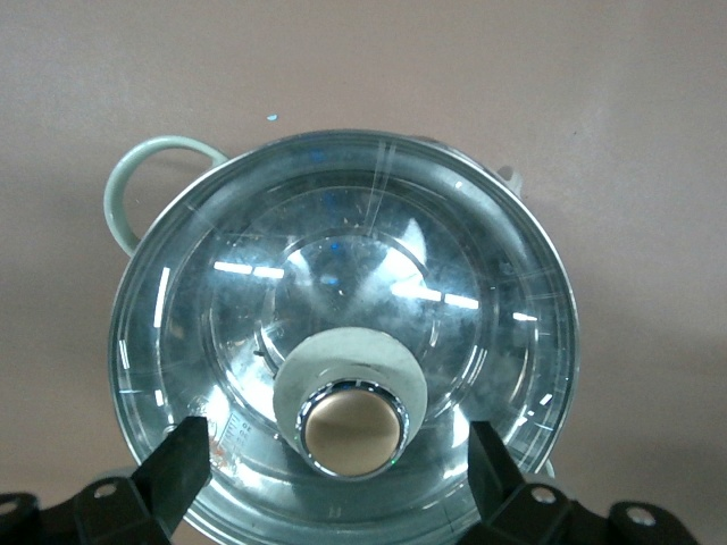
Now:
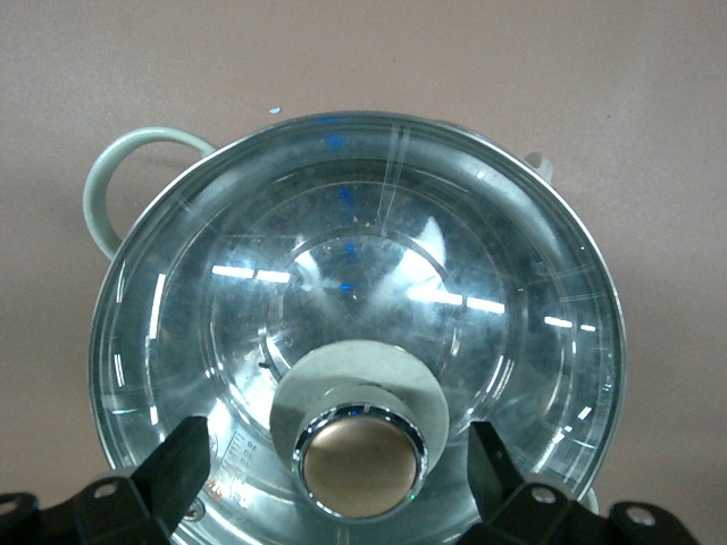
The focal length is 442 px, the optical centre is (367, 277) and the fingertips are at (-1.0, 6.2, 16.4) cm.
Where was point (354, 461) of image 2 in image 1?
[347, 427]
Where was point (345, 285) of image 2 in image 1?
[334, 281]
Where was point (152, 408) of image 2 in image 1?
[157, 391]
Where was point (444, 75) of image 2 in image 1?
[429, 90]
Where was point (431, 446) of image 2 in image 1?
[412, 419]
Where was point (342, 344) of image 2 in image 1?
[337, 330]
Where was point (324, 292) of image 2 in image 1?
[314, 287]
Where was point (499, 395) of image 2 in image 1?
[473, 381]
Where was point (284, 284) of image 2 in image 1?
[278, 279]
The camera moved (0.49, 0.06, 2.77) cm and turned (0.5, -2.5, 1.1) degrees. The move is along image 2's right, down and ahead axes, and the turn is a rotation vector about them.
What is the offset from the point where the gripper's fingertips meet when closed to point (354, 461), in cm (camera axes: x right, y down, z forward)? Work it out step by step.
Same point in image 1: (347, 427)
Lens distortion: small
Without the rotation = (347, 427) rotated by (-0.5, 2.5, -1.1) degrees = (369, 431)
Shift in y = 431 - 461 = -30 px
Pixels from centre = 431 - 277 = 154 px
Depth = (focal length * move down - pixels from centre * move ahead) / shift = (442 * 0.06 - 154 * 2.77) / (-30) = (26.52 - 426.58) / (-30) = -400.06 / (-30) = 13.3 cm
Right of the camera = (x - centre x) * depth / focal length = (354 - 367) * 13.3 / 442 = -0.4 cm
Down from the camera = (y - centre y) * depth / focal length = (461 - 277) * 13.3 / 442 = 5.5 cm
From the fingertips = (right, down, depth) - fingertips = (-0.4, 5.5, 13.3) - (-1.0, 6.2, 16.4) = (0.6, -0.7, -3.1) cm
Between the fingers? maybe
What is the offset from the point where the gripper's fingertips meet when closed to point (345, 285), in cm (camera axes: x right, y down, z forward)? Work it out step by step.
Same point in image 1: (334, 281)
Lens distortion: small
Without the rotation = (334, 281) rotated by (-0.5, 2.5, -1.1) degrees = (353, 285)
Shift in x = 353 - 345 = 8 px, too small to triangulate
Estimated depth ≈ 28.0 cm
Right of the camera = (x - centre x) * depth / focal length = (345 - 367) * 28.0 / 442 = -1.4 cm
Down from the camera = (y - centre y) * depth / focal length = (285 - 277) * 28.0 / 442 = 0.5 cm
From the fingertips = (right, down, depth) - fingertips = (-1.4, 0.5, 28.0) - (-1.0, 6.2, 16.4) = (-0.4, -5.7, 11.6) cm
Between the fingers? no
